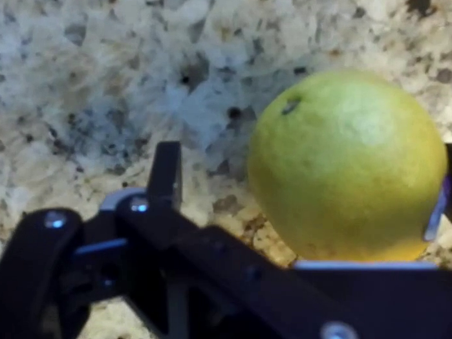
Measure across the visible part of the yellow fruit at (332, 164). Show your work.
Physical size ≈ 5.6 cm
Edges: (247, 161), (447, 169)
Size in pixels = √((447 - 247)² + (169 - 161)²) = 200 px
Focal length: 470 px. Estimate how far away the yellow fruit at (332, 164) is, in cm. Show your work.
Depth = focal length × physical size / size in pixels = 470 × 5.6 / 200 = 13.2 cm
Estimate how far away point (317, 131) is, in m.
0.127
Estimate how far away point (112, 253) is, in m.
0.113
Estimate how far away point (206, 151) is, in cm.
16.8
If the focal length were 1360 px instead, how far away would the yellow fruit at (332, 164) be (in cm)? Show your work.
Depth = focal length × physical size / size in pixels = 1360 × 5.6 / 200 = 38.1 cm
